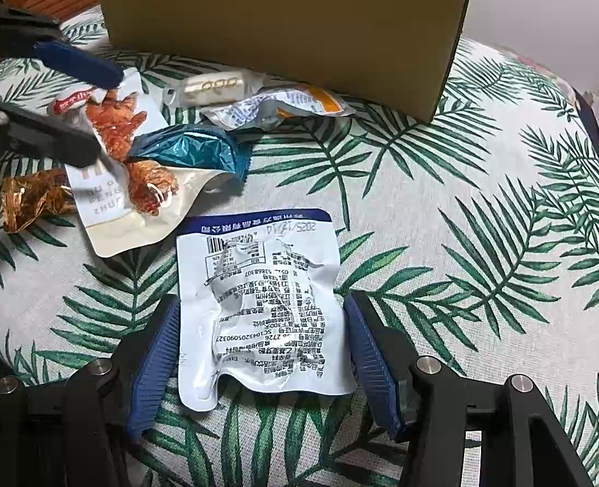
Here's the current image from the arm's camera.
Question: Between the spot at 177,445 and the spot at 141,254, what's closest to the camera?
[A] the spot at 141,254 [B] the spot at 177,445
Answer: B

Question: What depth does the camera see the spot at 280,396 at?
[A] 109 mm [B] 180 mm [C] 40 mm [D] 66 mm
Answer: A

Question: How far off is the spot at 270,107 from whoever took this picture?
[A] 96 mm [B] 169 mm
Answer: B

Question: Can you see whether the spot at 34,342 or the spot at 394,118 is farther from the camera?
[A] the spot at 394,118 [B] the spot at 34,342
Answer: A

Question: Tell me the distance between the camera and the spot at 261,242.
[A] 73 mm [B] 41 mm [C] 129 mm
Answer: C

